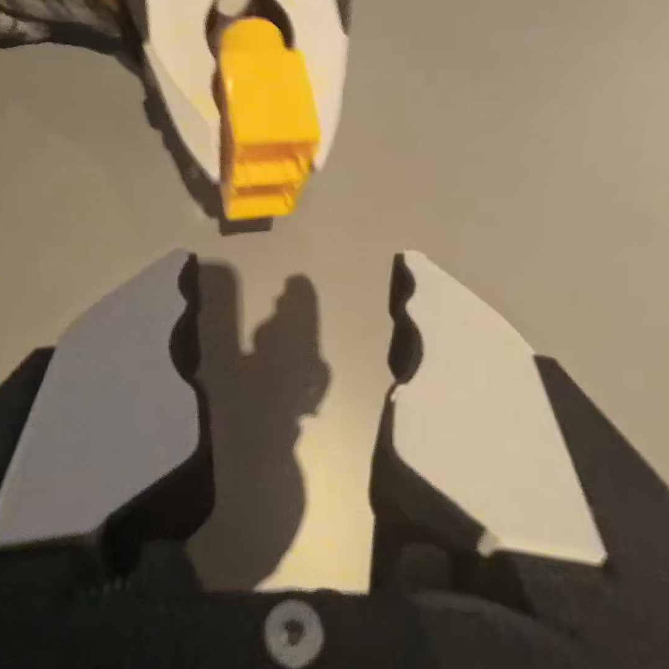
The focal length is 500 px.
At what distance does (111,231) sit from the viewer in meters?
0.290

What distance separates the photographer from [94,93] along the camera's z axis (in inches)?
11.80

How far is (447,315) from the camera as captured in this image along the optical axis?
0.340ft

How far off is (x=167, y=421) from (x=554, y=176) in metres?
0.341

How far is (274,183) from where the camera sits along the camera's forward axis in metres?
0.197

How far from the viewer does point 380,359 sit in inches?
12.01

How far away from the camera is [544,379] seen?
90mm

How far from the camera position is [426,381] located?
0.088 meters

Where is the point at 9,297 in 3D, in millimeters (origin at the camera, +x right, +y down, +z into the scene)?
(-191, -23, 275)

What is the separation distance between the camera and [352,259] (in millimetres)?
312

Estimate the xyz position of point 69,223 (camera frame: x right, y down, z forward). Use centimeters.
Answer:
(-16.3, -6.9, 28.6)

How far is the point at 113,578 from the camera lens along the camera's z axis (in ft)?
0.218

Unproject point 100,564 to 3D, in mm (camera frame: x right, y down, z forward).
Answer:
(-30, 28, 63)
